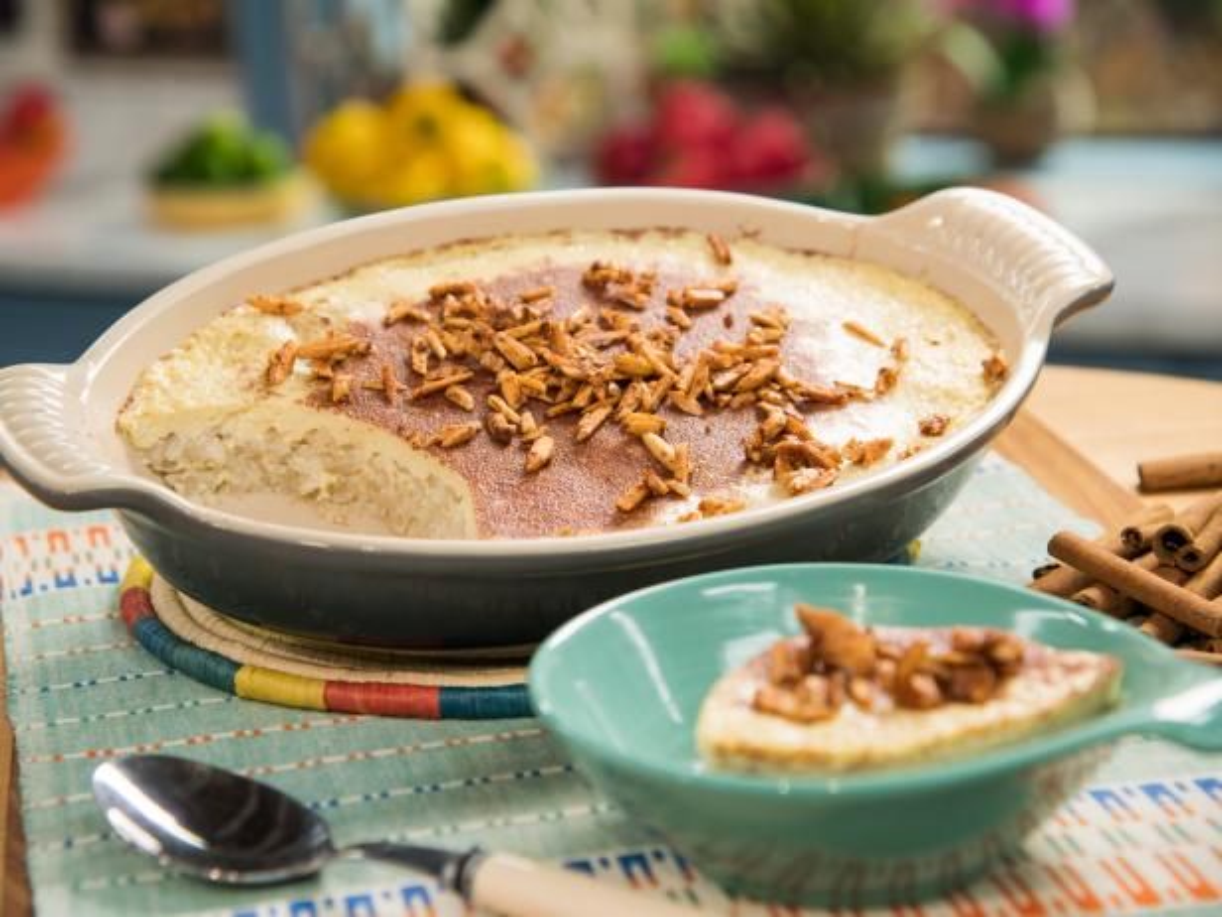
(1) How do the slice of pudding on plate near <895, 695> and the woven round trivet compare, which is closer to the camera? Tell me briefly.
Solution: The closer one is the slice of pudding on plate.
